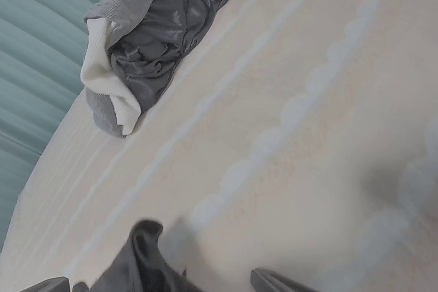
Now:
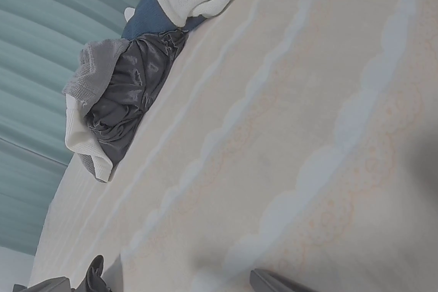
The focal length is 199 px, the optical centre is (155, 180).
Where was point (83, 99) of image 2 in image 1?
[116, 21]
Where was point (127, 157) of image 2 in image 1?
[162, 102]
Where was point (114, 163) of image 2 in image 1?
[143, 110]
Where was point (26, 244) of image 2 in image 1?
out of view
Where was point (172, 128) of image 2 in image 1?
[255, 51]
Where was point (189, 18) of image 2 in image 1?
out of view
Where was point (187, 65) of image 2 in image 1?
[245, 8]
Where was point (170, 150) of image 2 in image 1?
[265, 67]
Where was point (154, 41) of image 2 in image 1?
out of view
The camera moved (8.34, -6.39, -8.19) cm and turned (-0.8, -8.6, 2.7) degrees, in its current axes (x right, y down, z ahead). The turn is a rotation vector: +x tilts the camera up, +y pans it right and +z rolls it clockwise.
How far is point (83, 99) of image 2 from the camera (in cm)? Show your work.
Match in image 1: (116, 21)
Lens distortion: too large to triangulate
Depth by eye ≈ 28.1 cm
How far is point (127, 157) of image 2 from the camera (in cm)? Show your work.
Match in image 1: (162, 102)
Lens distortion: small
Corrected for the turn = (162, 102) rotated by (0.8, 8.6, -2.7) degrees = (189, 97)
Parallax in x = 189 - 127 = 62 px
Pixels from centre = 189 - 155 = 34 px
Depth = (focal length × move right - pixels from centre × move ahead) / parallax = (199 × 8.34 - 34 × (-8.19)) / 62 = (1659.66 - (-278.46)) / 62 = 1938.12 / 62 = 31.3 cm
